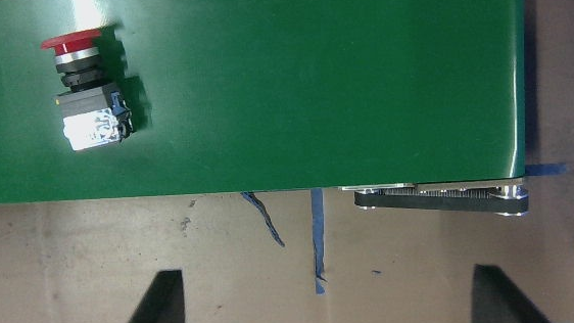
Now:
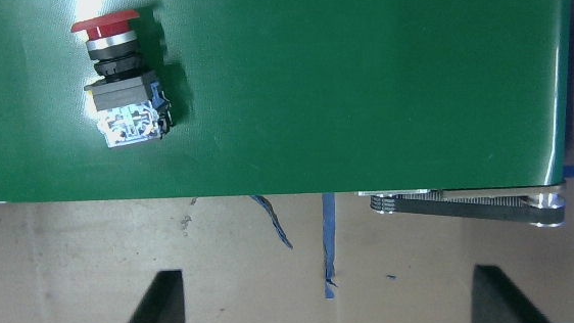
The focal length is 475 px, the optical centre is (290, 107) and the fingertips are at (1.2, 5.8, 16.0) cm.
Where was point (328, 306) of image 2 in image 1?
[319, 301]
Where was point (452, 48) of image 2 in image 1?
[419, 56]
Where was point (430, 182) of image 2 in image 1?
[406, 176]
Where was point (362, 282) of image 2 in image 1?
[350, 278]
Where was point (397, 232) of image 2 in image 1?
[381, 228]
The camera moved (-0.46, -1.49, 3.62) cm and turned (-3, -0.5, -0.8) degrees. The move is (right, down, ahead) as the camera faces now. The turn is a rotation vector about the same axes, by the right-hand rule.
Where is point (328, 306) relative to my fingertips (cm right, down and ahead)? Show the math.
Match in image 1: (319, 301)
Lens distortion: small
Without the rotation = (319, 301) rotated by (3, 0.5, 0.8) degrees = (320, 273)
Parallax in y = 273 - 306 = -33 px
Pixels from centre = 273 - 107 = 166 px
Depth = (focal length * move down - pixels from centre * move ahead) / parallax = (475 * (-1.49) - 166 * 3.62) / (-33) = (-707.75 - 600.92) / (-33) = -1308.67 / (-33) = 39.7 cm
Right of the camera = (x - centre x) * depth / focal length = (328 - 290) * 39.7 / 475 = 3.2 cm
Down from the camera = (y - centre y) * depth / focal length = (306 - 107) * 39.7 / 475 = 16.6 cm
From the fingertips = (right, down, depth) - fingertips = (3.2, 16.6, 39.7) - (1.2, 5.8, 16.0) = (2.0, 10.8, 23.7) cm
Is that point where the fingertips would close? no
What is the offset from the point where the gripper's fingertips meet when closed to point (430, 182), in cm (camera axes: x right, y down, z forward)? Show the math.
Match in image 1: (406, 176)
Lens distortion: small
Without the rotation = (406, 176) rotated by (3, 0.5, 0.8) degrees = (409, 153)
Parallax in y = 153 - 182 = -29 px
Pixels from centre = 153 - 107 = 46 px
Depth = (focal length * move down - pixels from centre * move ahead) / parallax = (475 * (-1.49) - 46 * 3.62) / (-29) = (-707.75 - 166.52) / (-29) = -874.27 / (-29) = 30.1 cm
Right of the camera = (x - centre x) * depth / focal length = (430 - 290) * 30.1 / 475 = 8.9 cm
Down from the camera = (y - centre y) * depth / focal length = (182 - 107) * 30.1 / 475 = 4.8 cm
From the fingertips = (right, down, depth) - fingertips = (8.9, 4.8, 30.1) - (1.2, 5.8, 16.0) = (7.7, -1.0, 14.1) cm
Is that point where the fingertips would close? no
